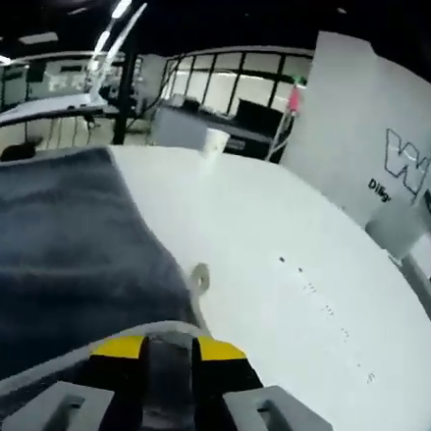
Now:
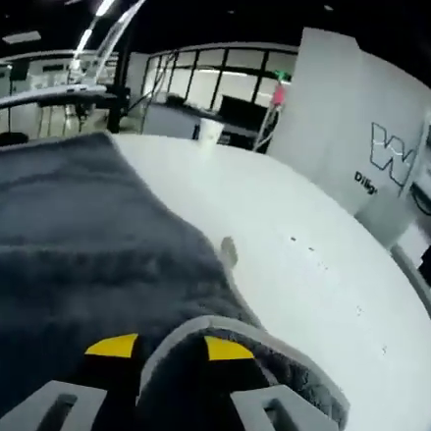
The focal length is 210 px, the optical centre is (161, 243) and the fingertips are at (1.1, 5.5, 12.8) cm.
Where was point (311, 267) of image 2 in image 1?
[296, 290]
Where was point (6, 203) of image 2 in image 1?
[8, 221]
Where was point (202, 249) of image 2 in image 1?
[171, 277]
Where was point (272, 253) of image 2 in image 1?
[252, 277]
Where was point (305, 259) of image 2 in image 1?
[291, 281]
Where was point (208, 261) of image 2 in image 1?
[176, 289]
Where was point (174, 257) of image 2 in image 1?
[143, 284]
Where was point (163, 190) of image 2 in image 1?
[150, 213]
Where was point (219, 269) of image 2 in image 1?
[185, 296]
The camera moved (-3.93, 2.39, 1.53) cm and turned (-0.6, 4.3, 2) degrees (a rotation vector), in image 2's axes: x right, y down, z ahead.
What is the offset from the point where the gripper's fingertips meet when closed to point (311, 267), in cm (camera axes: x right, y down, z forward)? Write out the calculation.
In image 1: (296, 290)
Lens distortion: too large to triangulate
Depth ≈ 21.7 cm
Right of the camera ≈ 19.2 cm
Down from the camera ≈ 3.1 cm
Offset = (right, down, depth) − fingertips = (19.2, 3.1, 21.7) − (1.1, 5.5, 12.8) = (18.1, -2.4, 8.9) cm
If I closed now, would that point be between the fingertips? no
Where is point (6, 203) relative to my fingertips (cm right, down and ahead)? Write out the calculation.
In image 1: (8, 221)
Lens distortion: too large to triangulate
Depth ≈ 18.7 cm
Right of the camera ≈ -17.7 cm
Down from the camera ≈ -4.5 cm
Offset = (right, down, depth) − fingertips = (-17.7, -4.5, 18.7) − (1.1, 5.5, 12.8) = (-18.8, -10.0, 5.9) cm
If I closed now, would that point be between the fingertips? no
